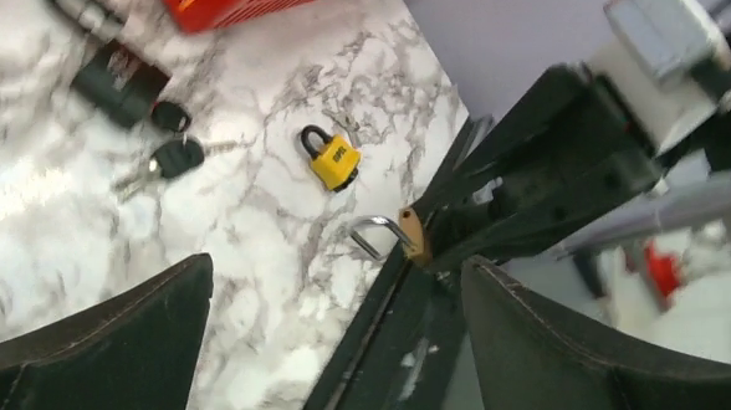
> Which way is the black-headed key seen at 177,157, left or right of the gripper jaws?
Left.
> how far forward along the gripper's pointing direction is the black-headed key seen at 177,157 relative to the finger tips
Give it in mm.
Roughly 179 mm.
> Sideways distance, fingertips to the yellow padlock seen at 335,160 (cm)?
1.4 cm to the left.
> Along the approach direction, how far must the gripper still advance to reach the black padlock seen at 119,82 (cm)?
Roughly 20.1 cm.
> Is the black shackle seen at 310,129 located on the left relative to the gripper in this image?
Yes.
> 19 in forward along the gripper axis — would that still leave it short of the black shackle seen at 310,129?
No.
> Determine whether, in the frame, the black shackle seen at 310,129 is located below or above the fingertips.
Above.
